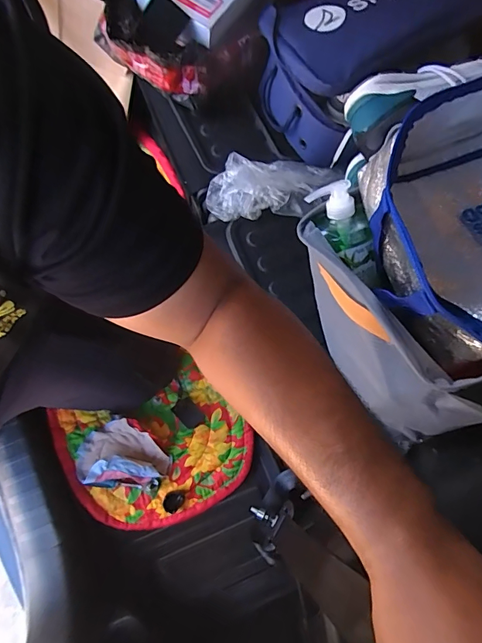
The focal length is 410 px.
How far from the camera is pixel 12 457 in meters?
0.70

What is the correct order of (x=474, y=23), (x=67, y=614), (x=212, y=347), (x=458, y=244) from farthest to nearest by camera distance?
(x=474, y=23) > (x=67, y=614) > (x=458, y=244) > (x=212, y=347)

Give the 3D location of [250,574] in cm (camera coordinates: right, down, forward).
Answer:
(1.7, 44.1, 70.5)

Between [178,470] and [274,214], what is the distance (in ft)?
1.64

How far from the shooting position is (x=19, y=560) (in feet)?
2.19

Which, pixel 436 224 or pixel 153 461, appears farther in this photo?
pixel 153 461

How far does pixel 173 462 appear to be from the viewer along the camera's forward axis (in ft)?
2.52

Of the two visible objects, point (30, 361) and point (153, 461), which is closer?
point (30, 361)

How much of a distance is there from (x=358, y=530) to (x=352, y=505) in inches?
0.58

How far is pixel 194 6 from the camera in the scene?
0.74m

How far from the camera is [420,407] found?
1.665 feet

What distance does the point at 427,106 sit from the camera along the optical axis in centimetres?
42.2

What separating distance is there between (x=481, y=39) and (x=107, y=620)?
103.7cm

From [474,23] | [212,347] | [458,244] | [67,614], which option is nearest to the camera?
[212,347]

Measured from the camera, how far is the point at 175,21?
0.75 meters

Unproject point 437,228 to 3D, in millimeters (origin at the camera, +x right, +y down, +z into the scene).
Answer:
(249, -117, 522)

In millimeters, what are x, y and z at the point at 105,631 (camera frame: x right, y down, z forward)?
(-189, 433, 563)

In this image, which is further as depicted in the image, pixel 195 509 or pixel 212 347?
pixel 195 509

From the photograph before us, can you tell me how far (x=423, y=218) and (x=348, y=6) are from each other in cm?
39.1

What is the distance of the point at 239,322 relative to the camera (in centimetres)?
32.1

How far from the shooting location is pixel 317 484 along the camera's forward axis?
0.26 m

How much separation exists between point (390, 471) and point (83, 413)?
0.68 metres

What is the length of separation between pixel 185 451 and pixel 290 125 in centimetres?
62.2
